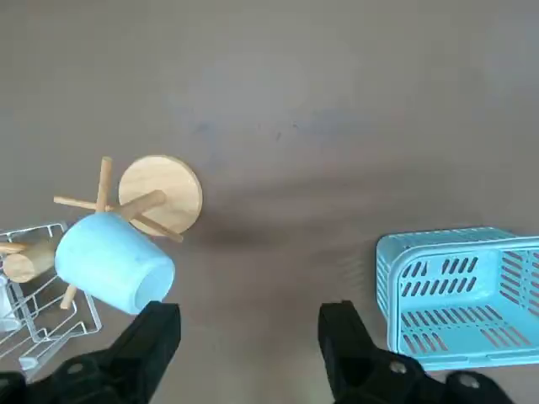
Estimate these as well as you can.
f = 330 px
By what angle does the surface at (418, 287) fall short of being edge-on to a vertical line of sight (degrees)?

89

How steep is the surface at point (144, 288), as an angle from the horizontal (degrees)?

69

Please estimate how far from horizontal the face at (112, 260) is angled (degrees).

44

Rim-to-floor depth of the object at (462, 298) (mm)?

152

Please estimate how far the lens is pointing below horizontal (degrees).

79

